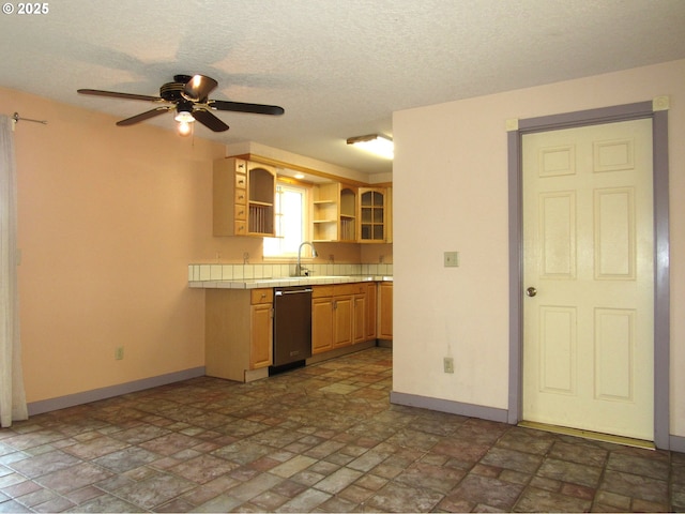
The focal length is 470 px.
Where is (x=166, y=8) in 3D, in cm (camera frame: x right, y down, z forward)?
(-88, -125, 237)

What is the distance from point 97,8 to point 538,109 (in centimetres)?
284

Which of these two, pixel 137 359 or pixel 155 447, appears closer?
pixel 155 447

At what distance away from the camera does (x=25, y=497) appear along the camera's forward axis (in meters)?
2.30

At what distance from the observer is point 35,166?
361cm

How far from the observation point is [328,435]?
10.4 ft

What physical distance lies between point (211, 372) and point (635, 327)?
3777 millimetres

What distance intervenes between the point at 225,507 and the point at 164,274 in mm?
2813

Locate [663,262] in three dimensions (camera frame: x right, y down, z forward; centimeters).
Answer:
(202, 4, 297)

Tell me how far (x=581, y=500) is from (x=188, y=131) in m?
3.03

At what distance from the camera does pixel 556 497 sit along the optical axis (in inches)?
91.0

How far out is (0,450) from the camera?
2.89m

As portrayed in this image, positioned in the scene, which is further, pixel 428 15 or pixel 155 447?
pixel 155 447

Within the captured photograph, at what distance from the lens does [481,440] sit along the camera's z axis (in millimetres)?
3080

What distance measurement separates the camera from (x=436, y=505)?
222cm

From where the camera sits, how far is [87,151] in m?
3.94

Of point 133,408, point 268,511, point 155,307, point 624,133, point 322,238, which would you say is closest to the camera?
point 268,511

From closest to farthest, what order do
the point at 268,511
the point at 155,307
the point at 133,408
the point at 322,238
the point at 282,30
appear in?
the point at 268,511
the point at 282,30
the point at 133,408
the point at 155,307
the point at 322,238

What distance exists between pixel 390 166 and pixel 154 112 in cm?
392

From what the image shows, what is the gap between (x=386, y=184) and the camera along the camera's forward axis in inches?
274

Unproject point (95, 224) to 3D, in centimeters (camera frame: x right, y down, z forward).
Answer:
(-209, -28, 400)

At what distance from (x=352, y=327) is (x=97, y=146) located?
136 inches

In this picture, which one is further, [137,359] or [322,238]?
[322,238]
